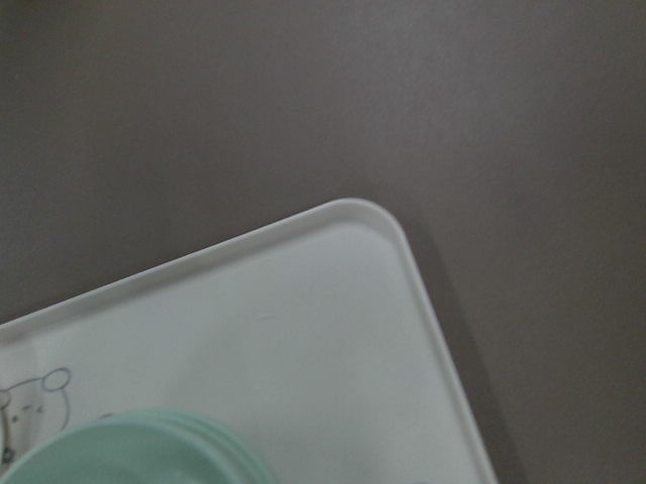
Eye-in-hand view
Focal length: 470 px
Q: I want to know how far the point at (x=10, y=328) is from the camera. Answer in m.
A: 0.29
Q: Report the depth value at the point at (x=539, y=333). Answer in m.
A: 0.25
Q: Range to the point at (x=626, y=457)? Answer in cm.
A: 24
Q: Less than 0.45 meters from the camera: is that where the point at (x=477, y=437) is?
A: yes
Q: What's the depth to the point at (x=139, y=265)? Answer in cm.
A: 29
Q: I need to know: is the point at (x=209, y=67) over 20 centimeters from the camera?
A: yes
